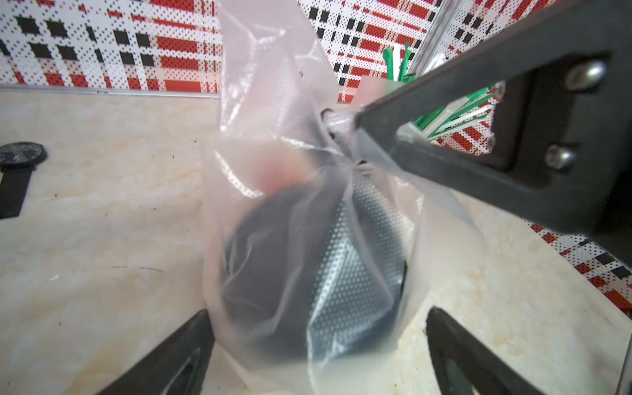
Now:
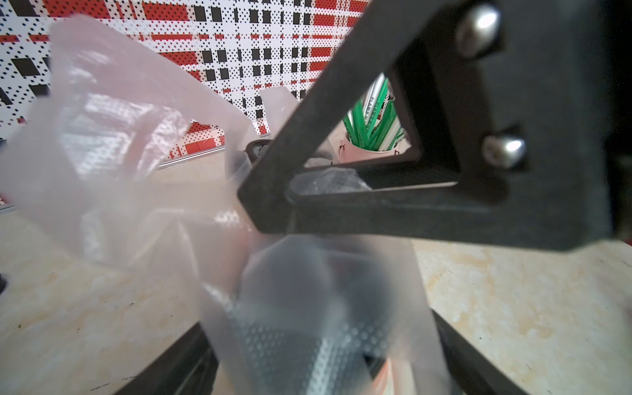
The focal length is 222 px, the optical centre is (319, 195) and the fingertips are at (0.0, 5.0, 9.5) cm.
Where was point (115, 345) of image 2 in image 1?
[137, 237]
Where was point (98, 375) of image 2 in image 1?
[119, 257]
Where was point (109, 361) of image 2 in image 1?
[130, 249]
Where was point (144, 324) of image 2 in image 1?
[163, 229]
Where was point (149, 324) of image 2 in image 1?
[168, 230]
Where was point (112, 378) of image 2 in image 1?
[131, 263]
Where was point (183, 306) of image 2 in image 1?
[200, 225]
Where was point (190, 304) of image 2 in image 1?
[207, 225]
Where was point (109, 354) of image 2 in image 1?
[130, 243]
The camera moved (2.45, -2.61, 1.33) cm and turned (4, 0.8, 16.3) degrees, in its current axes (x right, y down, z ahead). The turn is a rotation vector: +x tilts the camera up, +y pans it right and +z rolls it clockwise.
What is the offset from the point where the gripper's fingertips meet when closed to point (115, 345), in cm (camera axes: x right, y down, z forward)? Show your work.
Same point in image 1: (137, 237)
Lens distortion: small, but non-square pixels can throw off triangulation
Depth by eye ≈ 23.0 cm
Right of the camera ≈ -21.2 cm
Down from the camera ≈ 14.6 cm
Offset = (right, down, depth) - fingertips = (-21.2, 14.6, 23.0) - (0.0, 5.0, 9.5) = (-21.2, 9.6, 13.5) cm
Between the fingers? no
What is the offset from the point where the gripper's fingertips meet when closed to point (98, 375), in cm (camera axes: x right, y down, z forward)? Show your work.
Same point in image 1: (119, 257)
Lens distortion: small, but non-square pixels can throw off triangulation
Depth by eye ≈ 21.1 cm
Right of the camera ≈ -21.1 cm
Down from the camera ≈ 16.1 cm
Offset = (right, down, depth) - fingertips = (-21.1, 16.1, 21.1) - (0.0, 5.0, 9.5) = (-21.1, 11.1, 11.6) cm
Between the fingers? no
